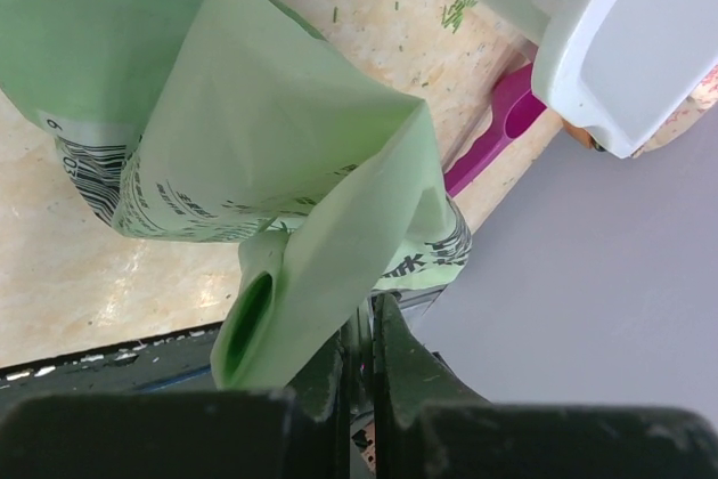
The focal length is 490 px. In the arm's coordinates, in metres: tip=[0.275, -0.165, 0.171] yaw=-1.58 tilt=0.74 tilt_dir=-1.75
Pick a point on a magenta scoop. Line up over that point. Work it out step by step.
Magenta scoop: at (516, 107)
Spot straight below the gripper: (121, 54)
Offset right in the image ≈ 0.317 m
Offset up in the image ≈ -0.194 m
Image right, in the arm's axes = (cos(yaw), sin(yaw)) = (cos(-1.58), sin(-1.58)) = (-0.009, -1.000)
Image up, in the arm's axes = (-sin(yaw), cos(yaw)) = (1.000, -0.009)
Move = offset right · image right + offset up · image up = 0.317 · (-0.009, -1.000) + (-0.194) · (1.000, -0.009) = (-0.197, -0.315) m
Target = tip + move = (0.275, -0.165) + (-0.197, -0.315) = (0.078, -0.480) m
Length of the move = √((-0.197)² + (-0.315)²) = 0.372 m
Lined up before moving (within 0.02 m)? 0.372 ≥ 0.02, so no
